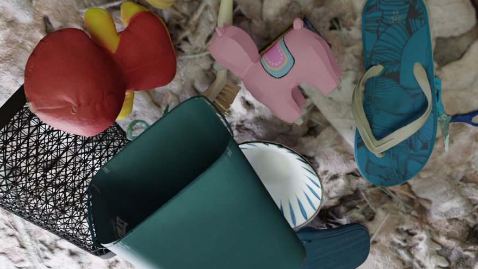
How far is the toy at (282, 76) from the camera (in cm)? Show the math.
Endpoints: (215, 30), (303, 112)
True size ≈ 15.0 cm
Size in the image = √((303 - 215)² + (112 - 30)²) = 120 px
Focal length ≈ 500 px
Distance = focal length × true size / size in the image = 500 × 15.0 / 120 = 62.5 cm
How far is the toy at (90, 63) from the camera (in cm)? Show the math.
Endpoints: (32, 112), (164, 24)
True size ≈ 20.1 cm
Size in the image = √((164 - 32)² + (112 - 24)²) = 159 px
Distance = focal length × true size / size in the image = 500 × 20.1 / 159 = 63.2 cm
